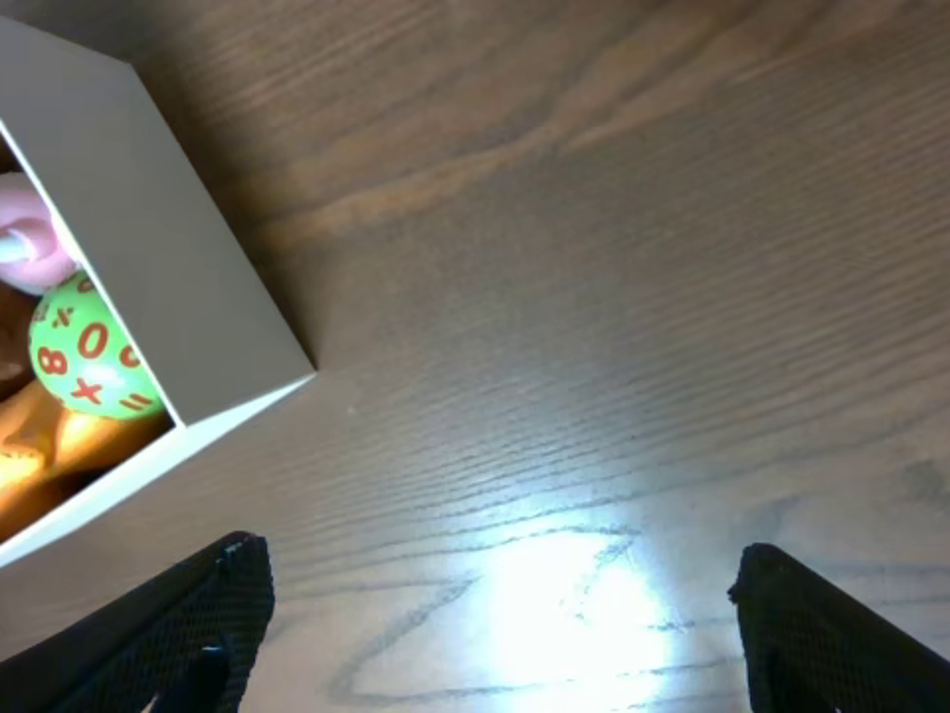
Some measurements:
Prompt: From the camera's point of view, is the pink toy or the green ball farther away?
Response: the pink toy

